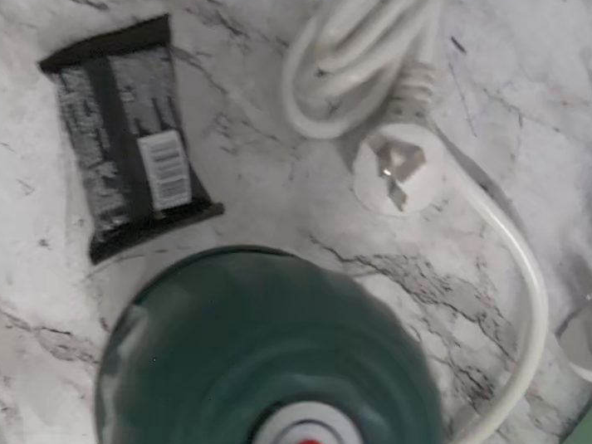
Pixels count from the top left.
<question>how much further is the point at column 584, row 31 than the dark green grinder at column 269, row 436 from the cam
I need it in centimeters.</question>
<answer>About 17.4 centimetres.</answer>
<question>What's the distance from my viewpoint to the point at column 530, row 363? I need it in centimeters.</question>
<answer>About 26.0 centimetres.</answer>
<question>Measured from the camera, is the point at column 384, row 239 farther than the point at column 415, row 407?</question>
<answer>Yes.</answer>
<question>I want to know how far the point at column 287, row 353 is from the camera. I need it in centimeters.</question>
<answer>About 12.1 centimetres.</answer>
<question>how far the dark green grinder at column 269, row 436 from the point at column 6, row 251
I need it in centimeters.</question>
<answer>About 13.3 centimetres.</answer>
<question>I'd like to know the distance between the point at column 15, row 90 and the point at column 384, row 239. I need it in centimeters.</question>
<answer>About 16.1 centimetres.</answer>
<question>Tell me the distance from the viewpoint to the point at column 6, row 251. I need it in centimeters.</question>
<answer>About 19.5 centimetres.</answer>
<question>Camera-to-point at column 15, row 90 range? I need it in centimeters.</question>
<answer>About 19.8 centimetres.</answer>
